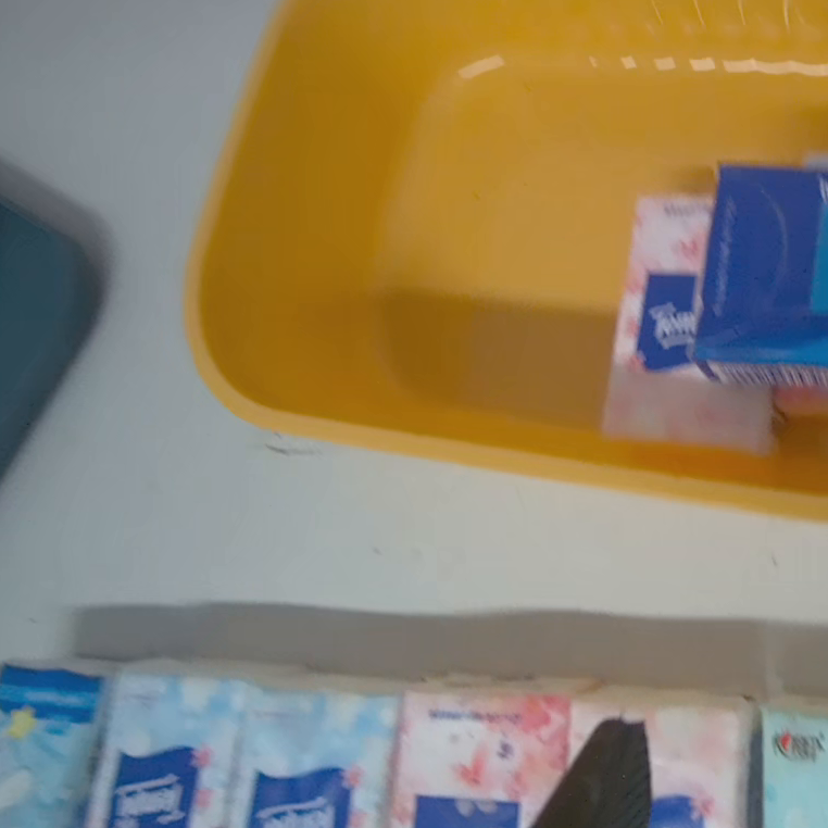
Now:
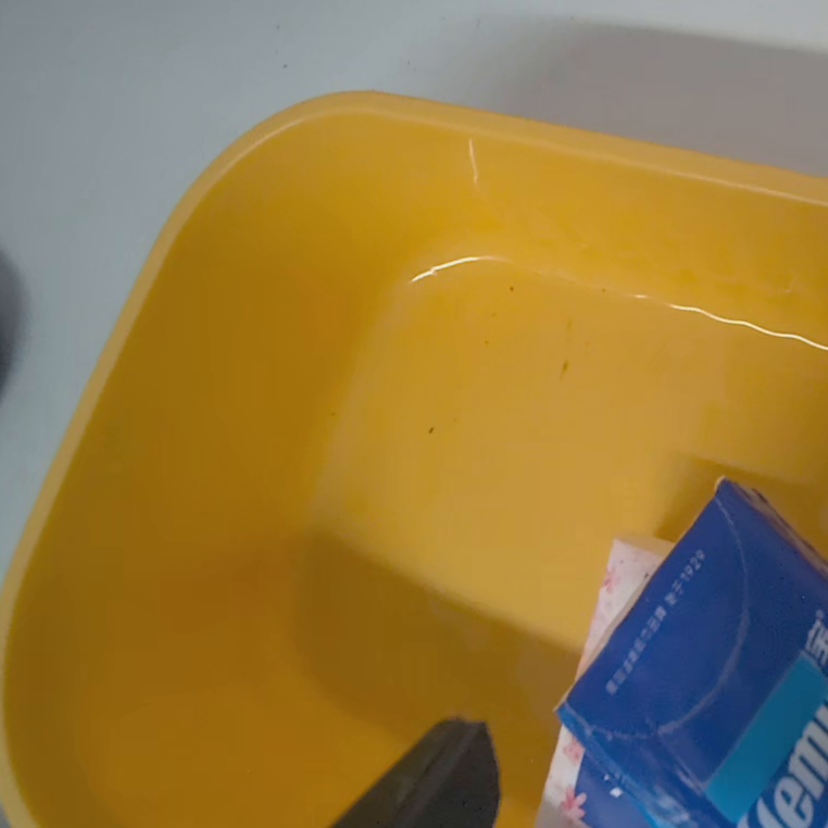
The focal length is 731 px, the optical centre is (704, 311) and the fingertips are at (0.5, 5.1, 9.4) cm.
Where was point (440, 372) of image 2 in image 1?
[474, 154]
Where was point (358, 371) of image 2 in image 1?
[406, 174]
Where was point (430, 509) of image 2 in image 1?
[484, 250]
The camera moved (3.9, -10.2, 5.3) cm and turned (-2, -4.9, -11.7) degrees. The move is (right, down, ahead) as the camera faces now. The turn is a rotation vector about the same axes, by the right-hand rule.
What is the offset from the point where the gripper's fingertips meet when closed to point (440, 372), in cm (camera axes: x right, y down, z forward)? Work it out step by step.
Match in image 1: (474, 154)
Lens distortion: small
Corrected for the turn = (474, 154) rotated by (2, 4.9, 11.7) degrees = (577, 94)
Parallax in y = 94 - 372 = -278 px
Pixels from centre = 94 - 311 = -217 px
Depth = (focal length * move down - pixels from centre * move ahead) / parallax = (731 * (-10.2) - (-217) * 5.3) / (-278) = (-7456.2 - (-1150.1)) / (-278) = -6306.1 / (-278) = 22.7 cm
Right of the camera = (x - centre x) * depth / focal length = (440 - 704) * 22.7 / 731 = -8.2 cm
Down from the camera = (y - centre y) * depth / focal length = (372 - 311) * 22.7 / 731 = 1.9 cm
Offset = (right, down, depth) - fingertips = (-8.2, 1.9, 22.7) - (0.5, 5.1, 9.4) = (-8.7, -3.2, 13.3) cm
Would the fingertips close on that exact spot? no
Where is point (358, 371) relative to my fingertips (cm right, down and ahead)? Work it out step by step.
Match in image 1: (406, 174)
Lens distortion: small
Corrected for the turn = (406, 174) rotated by (2, 4.9, 11.7) degrees = (509, 102)
Parallax in y = 102 - 371 = -269 px
Pixels from centre = 102 - 311 = -209 px
Depth = (focal length * move down - pixels from centre * move ahead) / parallax = (731 * (-10.2) - (-209) * 5.3) / (-269) = (-7456.2 - (-1107.7)) / (-269) = -6348.5 / (-269) = 23.6 cm
Right of the camera = (x - centre x) * depth / focal length = (358 - 704) * 23.6 / 731 = -11.2 cm
Down from the camera = (y - centre y) * depth / focal length = (371 - 311) * 23.6 / 731 = 1.9 cm
Offset = (right, down, depth) - fingertips = (-11.2, 1.9, 23.6) - (0.5, 5.1, 9.4) = (-11.7, -3.2, 14.2) cm
Would the fingertips close on that exact spot? no
